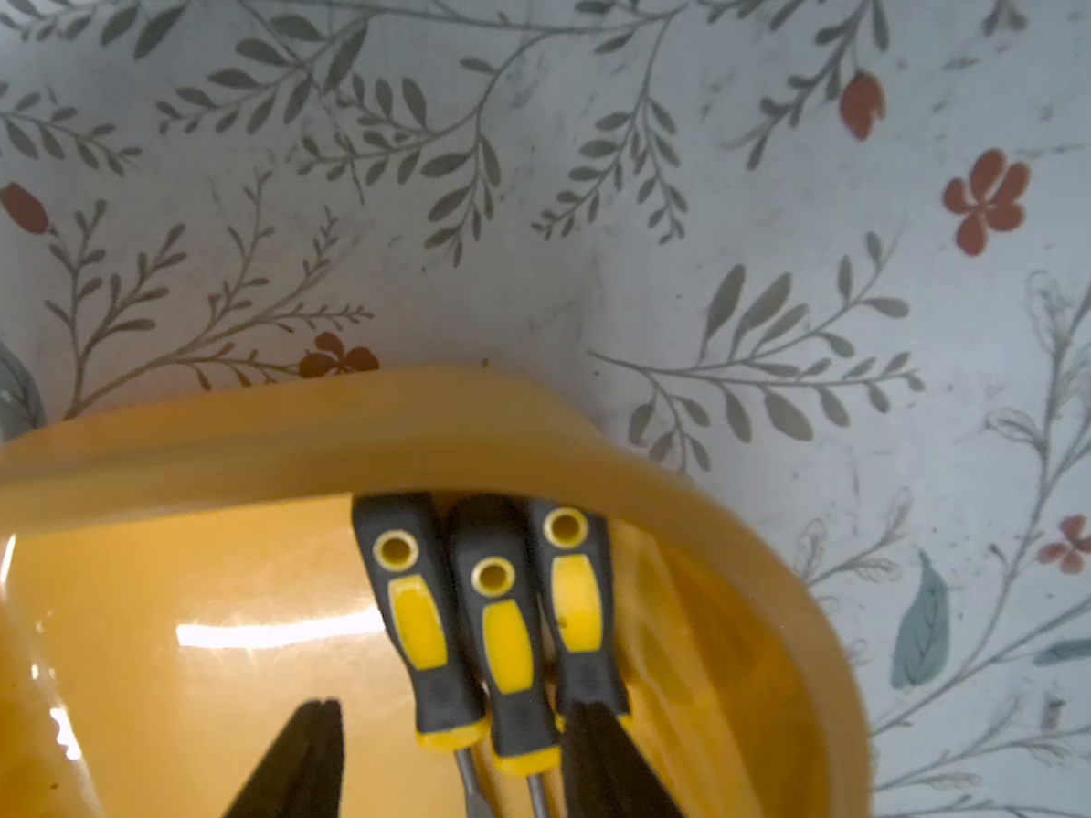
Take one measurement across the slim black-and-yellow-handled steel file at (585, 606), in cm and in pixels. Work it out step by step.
True size ≈ 1.4 cm
Opposite edges: (542, 611), (613, 603)
Size in the image = √((613 - 542)² + (611 - 603)²) = 71 px
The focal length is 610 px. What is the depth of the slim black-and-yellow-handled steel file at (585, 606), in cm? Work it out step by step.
Depth = focal length × true size / size in the image = 610 × 1.4 / 71 = 12.0 cm
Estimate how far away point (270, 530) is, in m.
0.132
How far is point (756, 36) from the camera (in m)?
0.110
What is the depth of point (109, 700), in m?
0.145
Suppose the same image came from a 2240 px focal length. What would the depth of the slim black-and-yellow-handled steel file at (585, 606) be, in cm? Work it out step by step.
Depth = focal length × true size / size in the image = 2240 × 1.4 / 71 = 44.2 cm
